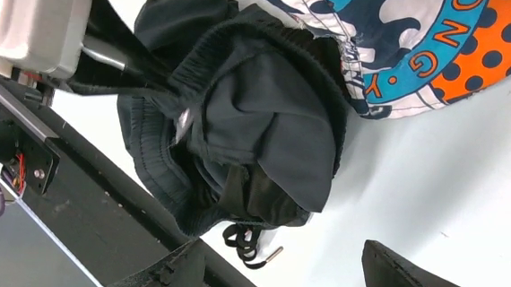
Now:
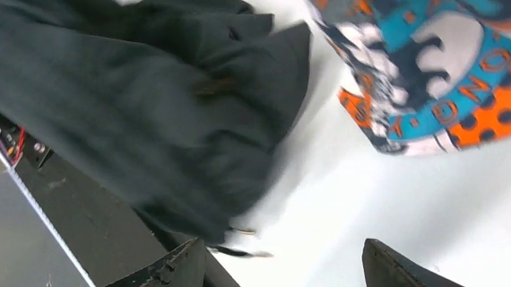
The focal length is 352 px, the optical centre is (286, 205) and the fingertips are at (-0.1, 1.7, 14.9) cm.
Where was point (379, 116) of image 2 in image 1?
[352, 76]
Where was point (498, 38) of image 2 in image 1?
out of view
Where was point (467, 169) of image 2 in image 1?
[460, 123]
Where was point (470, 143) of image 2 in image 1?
[457, 95]
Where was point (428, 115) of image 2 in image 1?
[405, 69]
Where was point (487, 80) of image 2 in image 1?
[463, 20]
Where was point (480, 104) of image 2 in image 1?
[461, 49]
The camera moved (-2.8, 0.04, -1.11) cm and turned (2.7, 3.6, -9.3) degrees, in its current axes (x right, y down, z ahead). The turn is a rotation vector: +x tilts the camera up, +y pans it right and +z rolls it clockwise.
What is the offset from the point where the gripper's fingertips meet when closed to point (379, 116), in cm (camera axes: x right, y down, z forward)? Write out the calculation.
Same point in image 1: (352, 76)
Lens distortion: small
Corrected for the turn = (352, 76) rotated by (-2.7, -3.6, 9.3) degrees = (347, 106)
Parallax in x = 347 − 379 = -32 px
Pixels from centre = 347 − 286 = 61 px
Depth = (focal length × move right − pixels from centre × move ahead) ÷ parallax = (352 × (-2.8) − 61 × (-1.11)) ÷ (-32) = (-985.6 − (-67.71)) ÷ (-32) = -917.89 ÷ (-32) = 28.7 cm
Right of the camera = (x − centre x) × depth ÷ focal length = (379 − 286) × 28.7 ÷ 352 = 7.6 cm
Down from the camera = (y − centre y) × depth ÷ focal length = (116 − 205) × 28.7 ÷ 352 = -7.3 cm
From the fingertips = (right, down, depth) − fingertips = (7.6, -7.3, 28.7) − (-0.1, 1.7, 14.9) = (7.7, -9.0, 13.8) cm
Between the fingers? no
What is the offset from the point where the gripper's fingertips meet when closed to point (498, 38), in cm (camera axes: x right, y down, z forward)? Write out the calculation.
Same point in image 1: out of view, so can't triangulate
Depth by eye ≈ 24.4 cm
Right of the camera ≈ 15.0 cm
Down from the camera ≈ -11.8 cm
From the fingertips = (right, down, depth) − fingertips = (15.0, -11.8, 24.4) − (-0.1, 1.7, 14.9) = (15.1, -13.5, 9.5) cm
Between the fingers? no
